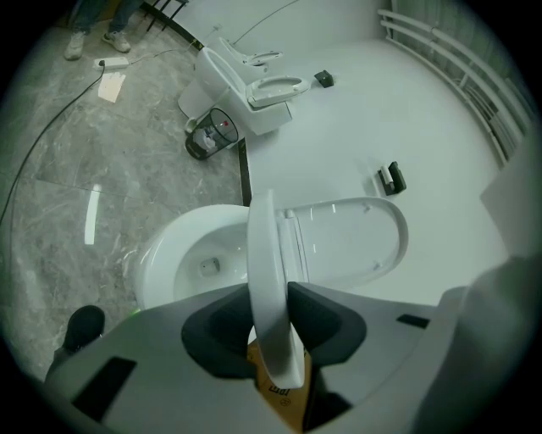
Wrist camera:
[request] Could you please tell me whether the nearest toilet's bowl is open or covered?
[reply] It is open.
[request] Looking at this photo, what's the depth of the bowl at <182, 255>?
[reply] The depth is 17.8cm.
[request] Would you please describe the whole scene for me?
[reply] A gripper is holding a white toilet seat above a white toilet in a room with a grey marbled floor and white walls. Further back there is another white toilet with a dark waste bin beside it. Part of a person's legs and shoes can be seen in the upper left, and a cable runs across the floor.
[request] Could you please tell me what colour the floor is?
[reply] The floor is grey with a marbled pattern.
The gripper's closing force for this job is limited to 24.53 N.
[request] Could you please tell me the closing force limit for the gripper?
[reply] The gripper's closing force is limited to 24.53 N.
